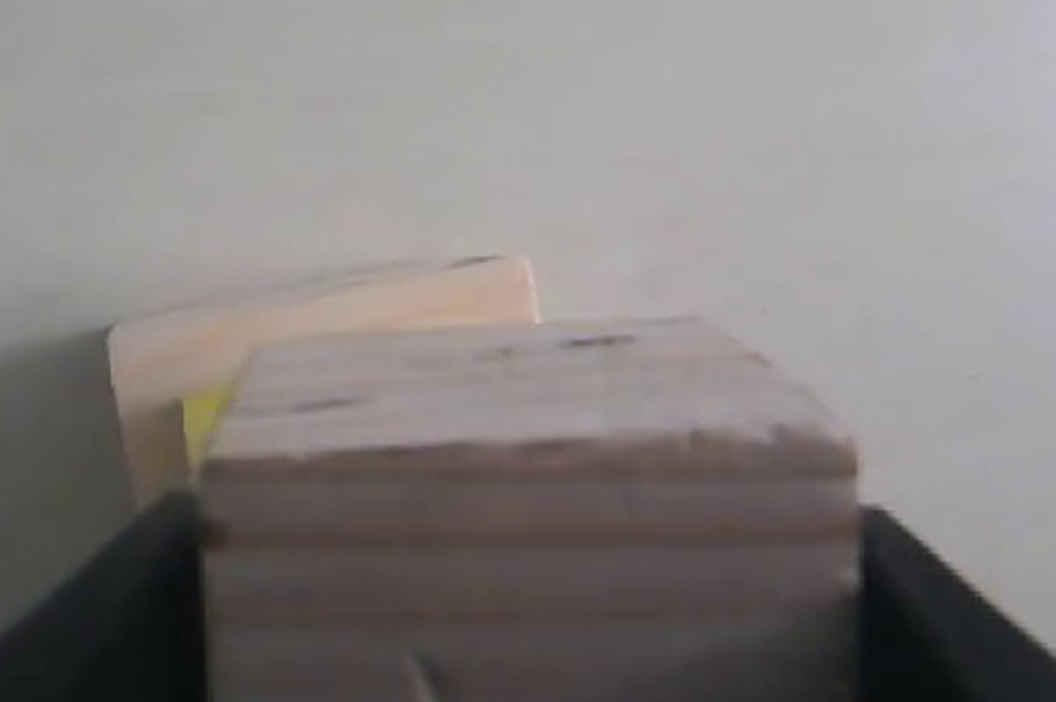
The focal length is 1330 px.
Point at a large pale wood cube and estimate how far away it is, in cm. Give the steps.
Position in the image: (533, 579)
Endpoints: (212, 635), (852, 635)
Size in the image = 852 − 212 = 640 px
True size ≈ 4.9 cm
Depth = focal length × true size / size in the image = 1330 × 4.9 / 640 = 10.2 cm
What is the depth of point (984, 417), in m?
0.377
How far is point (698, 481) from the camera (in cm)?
10.0
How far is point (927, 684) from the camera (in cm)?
9.2
